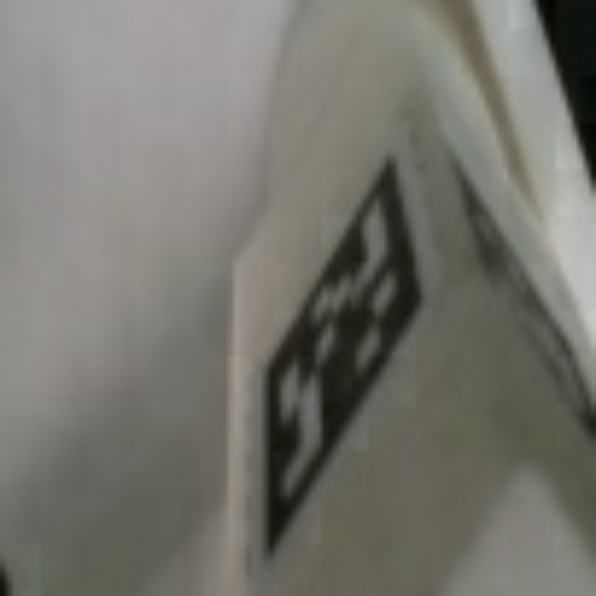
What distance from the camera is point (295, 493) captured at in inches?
3.39

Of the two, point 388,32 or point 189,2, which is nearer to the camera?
point 388,32

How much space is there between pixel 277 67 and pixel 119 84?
0.025 metres

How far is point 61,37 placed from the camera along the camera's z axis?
145 mm

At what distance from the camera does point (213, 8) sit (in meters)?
0.144

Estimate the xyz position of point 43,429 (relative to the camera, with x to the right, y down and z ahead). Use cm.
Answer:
(-4.3, 1.2, 16.1)

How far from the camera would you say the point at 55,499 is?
16.5 centimetres

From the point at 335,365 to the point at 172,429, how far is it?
0.078 meters

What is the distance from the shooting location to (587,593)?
6.2cm

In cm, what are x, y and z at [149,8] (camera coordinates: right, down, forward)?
(-2.3, -2.6, 14.4)

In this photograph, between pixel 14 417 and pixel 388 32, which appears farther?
pixel 14 417

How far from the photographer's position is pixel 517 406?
0.064 m

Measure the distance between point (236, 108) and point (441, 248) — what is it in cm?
7.3

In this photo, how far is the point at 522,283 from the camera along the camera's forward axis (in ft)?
0.304

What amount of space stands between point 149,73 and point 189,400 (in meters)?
0.034

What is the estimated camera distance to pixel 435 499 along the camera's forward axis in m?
0.066

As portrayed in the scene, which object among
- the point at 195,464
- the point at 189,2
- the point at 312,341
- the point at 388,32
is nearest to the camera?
the point at 312,341

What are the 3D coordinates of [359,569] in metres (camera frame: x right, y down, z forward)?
(0.005, 0.012, 0.071)

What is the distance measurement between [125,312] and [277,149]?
0.114 feet

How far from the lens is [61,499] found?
165 millimetres

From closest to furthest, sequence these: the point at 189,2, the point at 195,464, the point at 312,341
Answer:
1. the point at 312,341
2. the point at 189,2
3. the point at 195,464

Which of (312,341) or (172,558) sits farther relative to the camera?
(172,558)

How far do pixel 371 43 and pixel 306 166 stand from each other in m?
0.012
